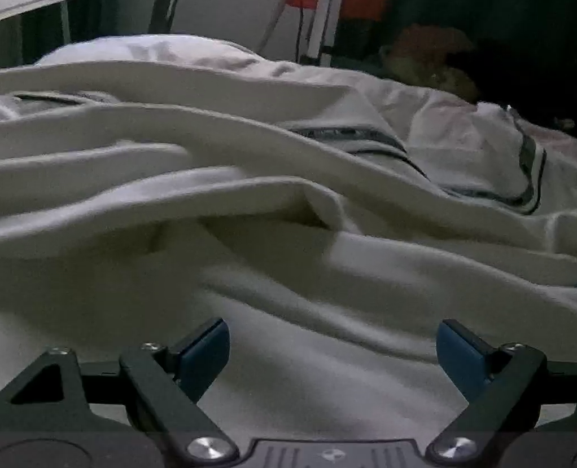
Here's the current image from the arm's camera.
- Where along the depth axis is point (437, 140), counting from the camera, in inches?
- I'd estimate 19.2 in.
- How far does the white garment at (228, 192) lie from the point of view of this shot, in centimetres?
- It's 24.1 cm away.
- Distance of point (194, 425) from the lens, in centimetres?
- I'd estimate 7.2 cm.
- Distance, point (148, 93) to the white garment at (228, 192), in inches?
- Around 9.7 in.
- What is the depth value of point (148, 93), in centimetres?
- About 41.7 cm from the camera.
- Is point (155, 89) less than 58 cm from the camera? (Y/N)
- Y
